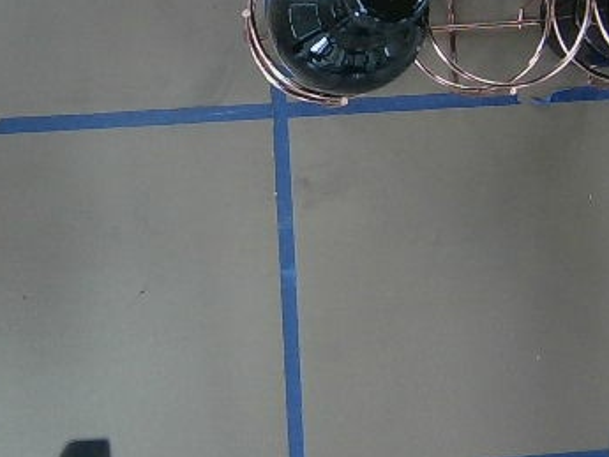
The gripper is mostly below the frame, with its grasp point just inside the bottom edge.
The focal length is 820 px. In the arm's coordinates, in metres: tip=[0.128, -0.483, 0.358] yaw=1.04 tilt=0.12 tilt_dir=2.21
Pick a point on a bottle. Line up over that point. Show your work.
Bottle: pixel (348, 0)
Going straight down, the gripper lands at: (289, 253)
Offset right in the image ≈ 0.013 m
Offset up in the image ≈ 0.111 m
Image right, in the arm's axes = (cos(yaw), sin(yaw)) = (cos(1.04), sin(1.04)) = (0.506, 0.862)
Image up, in the arm's axes = (-sin(yaw), cos(yaw)) = (-0.862, 0.506)
Move = offset right · image right + offset up · image up = 0.013 · (0.506, 0.862) + 0.111 · (-0.862, 0.506) = (-0.089, 0.067) m
Target = tip + move = (0.128, -0.483) + (-0.089, 0.067) = (0.039, -0.416) m
Distance to move = √((-0.089)² + 0.067²) = 0.111 m
Lined up before moving (within 0.02 m)? 0.111 ≥ 0.02, so no
